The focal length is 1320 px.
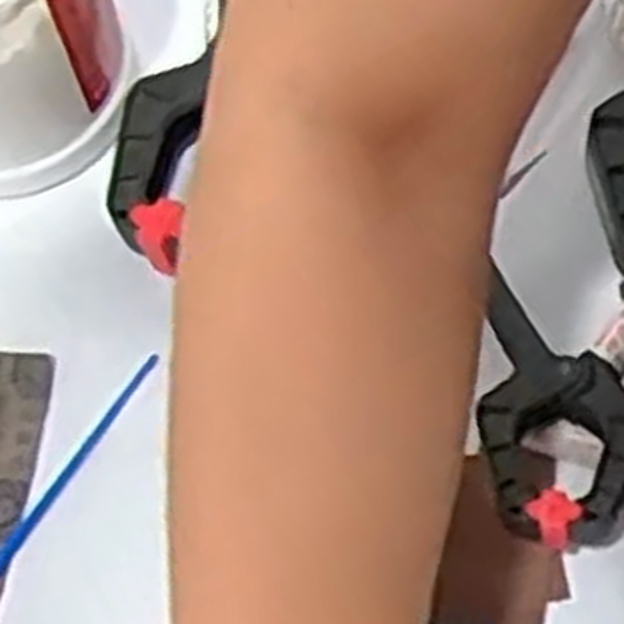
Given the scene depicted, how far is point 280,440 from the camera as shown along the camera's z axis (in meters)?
0.320

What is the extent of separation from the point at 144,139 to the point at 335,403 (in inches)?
10.10

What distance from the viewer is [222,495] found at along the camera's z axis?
1.056ft

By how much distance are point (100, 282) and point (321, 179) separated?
0.846 ft

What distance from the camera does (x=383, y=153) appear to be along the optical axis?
0.301 metres

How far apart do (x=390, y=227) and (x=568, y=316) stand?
0.244 m

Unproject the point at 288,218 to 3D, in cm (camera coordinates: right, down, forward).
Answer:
(-0.6, -2.2, 30.5)

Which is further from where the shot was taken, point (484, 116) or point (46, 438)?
point (46, 438)

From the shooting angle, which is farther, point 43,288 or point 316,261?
point 43,288

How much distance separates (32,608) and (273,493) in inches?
7.82

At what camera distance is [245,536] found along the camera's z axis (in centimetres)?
32.3

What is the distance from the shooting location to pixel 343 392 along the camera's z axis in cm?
32.1

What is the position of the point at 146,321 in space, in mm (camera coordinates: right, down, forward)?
(-67, 4, 534)

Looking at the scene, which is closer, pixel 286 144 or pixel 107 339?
pixel 286 144

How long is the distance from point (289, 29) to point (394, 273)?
0.209 feet

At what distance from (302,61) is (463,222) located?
0.192ft

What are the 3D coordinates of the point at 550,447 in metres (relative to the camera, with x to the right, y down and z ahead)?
(0.087, 0.049, 0.484)

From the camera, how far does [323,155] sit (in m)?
0.297

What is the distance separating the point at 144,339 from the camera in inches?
20.92

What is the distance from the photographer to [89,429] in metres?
0.512

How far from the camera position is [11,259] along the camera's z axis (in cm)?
55.1
